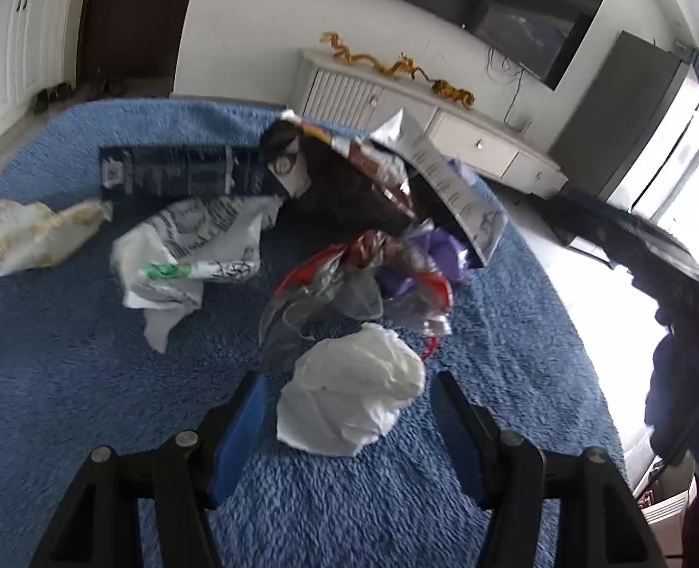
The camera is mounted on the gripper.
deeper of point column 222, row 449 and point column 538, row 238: Point column 538, row 238
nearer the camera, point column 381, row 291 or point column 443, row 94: Point column 381, row 291
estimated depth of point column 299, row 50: 115.2 cm
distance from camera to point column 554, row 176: 167.0 cm
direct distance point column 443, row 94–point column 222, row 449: 169.0 cm
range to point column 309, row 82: 107.3 cm
